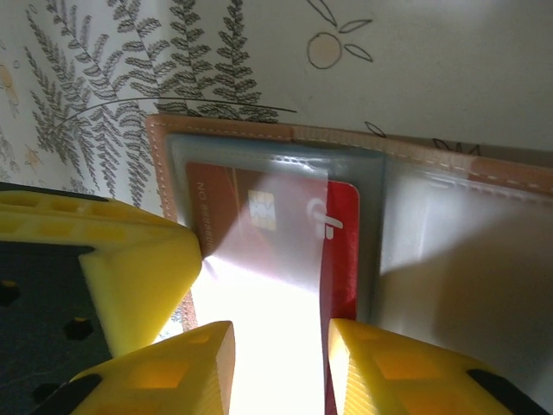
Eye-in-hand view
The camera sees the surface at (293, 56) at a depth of 0.081 meters.
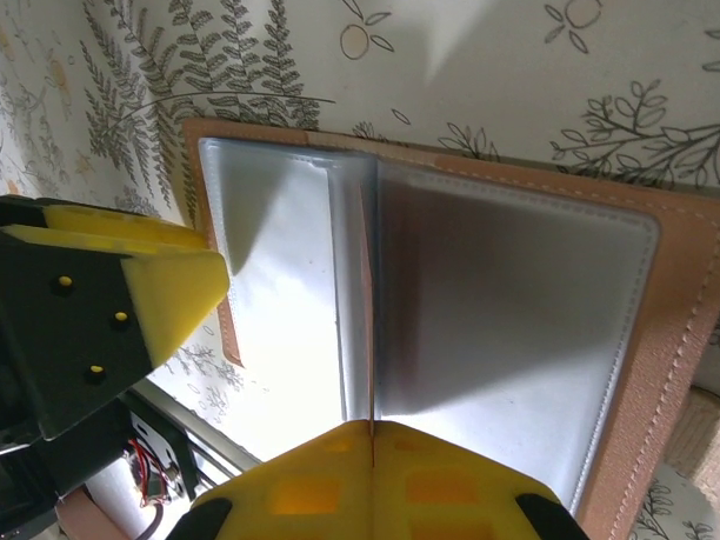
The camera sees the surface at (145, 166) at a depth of 0.200 meters.
